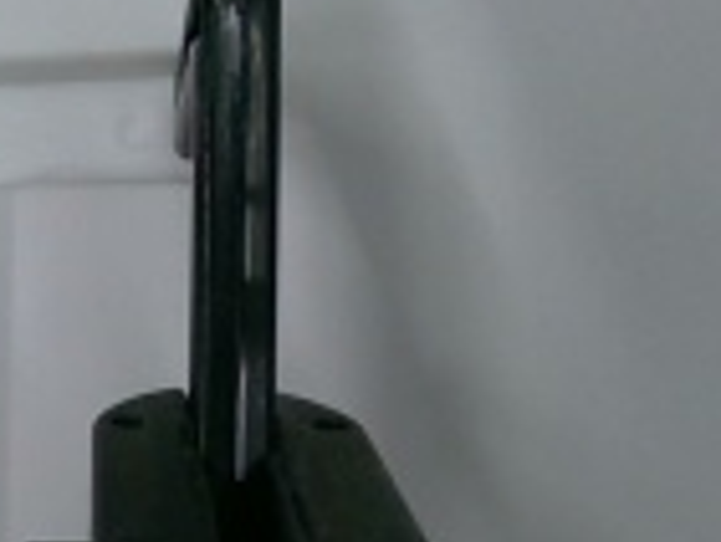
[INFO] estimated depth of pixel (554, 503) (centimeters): 17.6
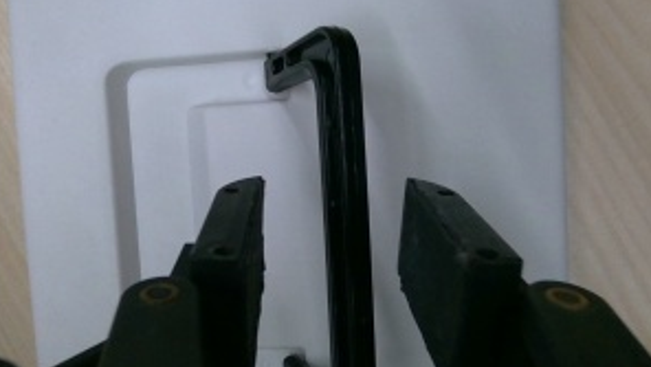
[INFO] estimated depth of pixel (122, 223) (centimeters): 17.8
